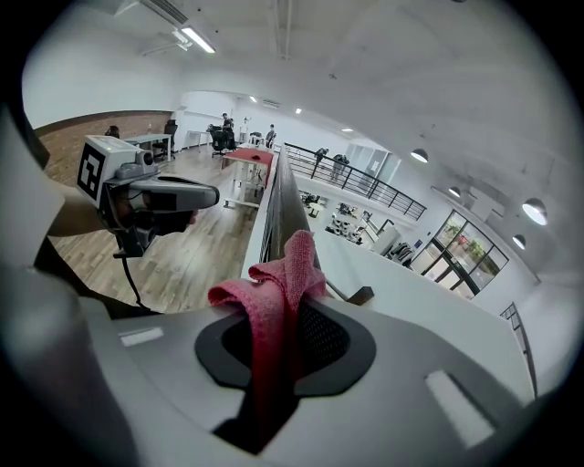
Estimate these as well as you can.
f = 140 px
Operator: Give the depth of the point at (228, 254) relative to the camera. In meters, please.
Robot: ~1.203 m.
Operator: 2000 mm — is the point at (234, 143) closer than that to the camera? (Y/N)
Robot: N.
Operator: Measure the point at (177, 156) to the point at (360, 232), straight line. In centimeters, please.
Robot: ~795.9 cm.
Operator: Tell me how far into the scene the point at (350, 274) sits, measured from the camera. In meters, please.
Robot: ~1.868 m.
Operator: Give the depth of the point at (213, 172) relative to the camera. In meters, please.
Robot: ~2.823 m.
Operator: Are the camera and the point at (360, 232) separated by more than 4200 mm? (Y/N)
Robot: Y.
